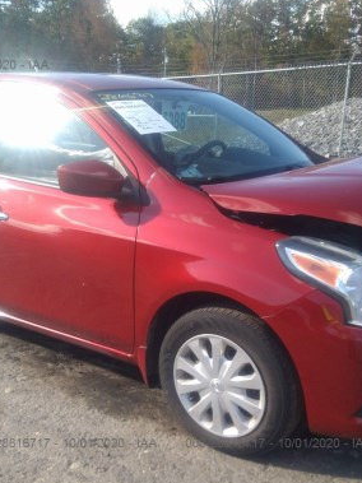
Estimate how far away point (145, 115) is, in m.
3.619
